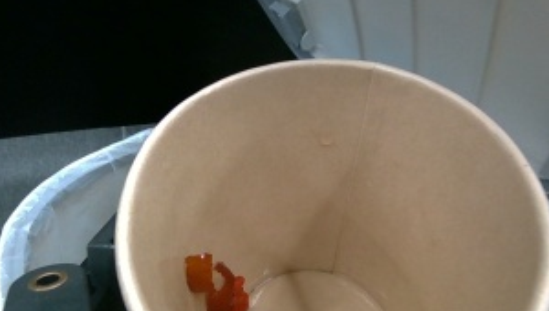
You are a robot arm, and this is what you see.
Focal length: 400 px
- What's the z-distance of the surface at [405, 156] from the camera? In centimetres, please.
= 10.4
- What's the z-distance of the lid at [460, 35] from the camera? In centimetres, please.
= 15.0
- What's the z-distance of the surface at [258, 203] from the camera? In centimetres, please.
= 12.8
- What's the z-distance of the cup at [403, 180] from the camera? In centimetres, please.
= 10.9
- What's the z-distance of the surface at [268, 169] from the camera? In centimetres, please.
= 12.0
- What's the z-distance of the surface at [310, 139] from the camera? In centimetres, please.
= 11.6
